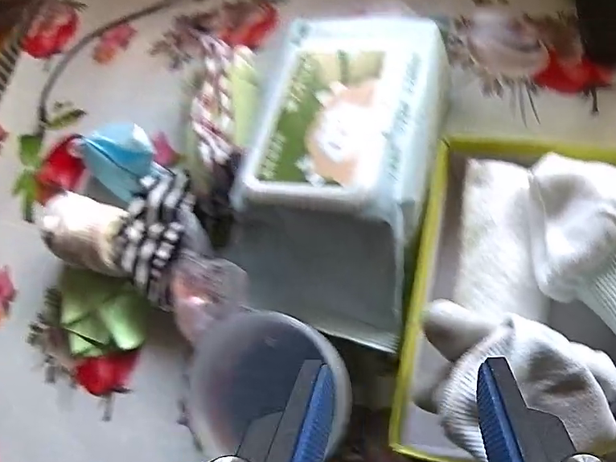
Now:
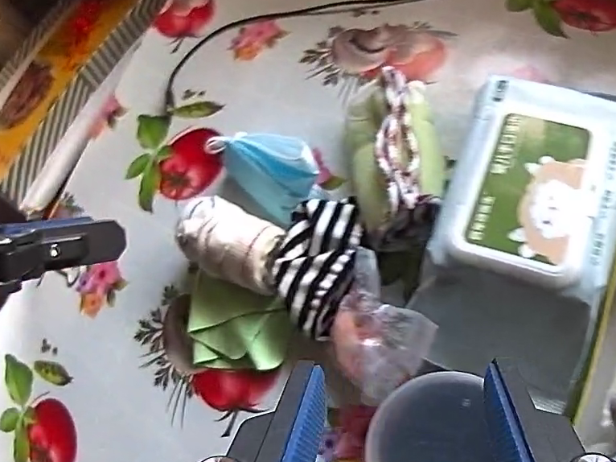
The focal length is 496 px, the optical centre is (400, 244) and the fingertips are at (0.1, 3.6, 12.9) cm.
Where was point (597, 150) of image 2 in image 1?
[392, 68]
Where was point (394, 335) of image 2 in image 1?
[217, 290]
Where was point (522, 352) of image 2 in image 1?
[341, 287]
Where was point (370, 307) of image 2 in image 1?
[193, 266]
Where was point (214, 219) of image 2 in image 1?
[63, 211]
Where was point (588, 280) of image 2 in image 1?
[385, 197]
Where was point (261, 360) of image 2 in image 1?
[123, 339]
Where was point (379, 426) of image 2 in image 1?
[197, 377]
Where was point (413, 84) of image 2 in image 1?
[238, 51]
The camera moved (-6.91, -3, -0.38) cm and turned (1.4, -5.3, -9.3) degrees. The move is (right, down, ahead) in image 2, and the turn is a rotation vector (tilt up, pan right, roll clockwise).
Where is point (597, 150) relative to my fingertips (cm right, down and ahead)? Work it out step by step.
Match in image 1: (392, 68)
Lens distortion: too large to triangulate
Depth by eye ≈ 23.4 cm
Right of the camera ≈ 10.0 cm
Down from the camera ≈ -4.8 cm
Offset = (right, down, depth) - fingertips = (10.0, -4.8, 23.4) - (0.1, 3.6, 12.9) = (9.9, -8.4, 10.5) cm
Would closing now pinch that exact spot? no
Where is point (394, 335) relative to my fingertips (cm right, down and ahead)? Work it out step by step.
Match in image 1: (217, 290)
Lens distortion: too large to triangulate
Depth by eye ≈ 24.0 cm
Right of the camera = (x - centre x) · depth / focal length = (394 - 400) · 24.0 / 496 = -0.3 cm
Down from the camera = (y - centre y) · depth / focal length = (335 - 244) · 24.0 / 496 = 4.4 cm
Offset = (right, down, depth) - fingertips = (-0.3, 4.4, 24.0) - (0.1, 3.6, 12.9) = (-0.4, 0.8, 11.1) cm
Would closing now pinch that exact spot? no
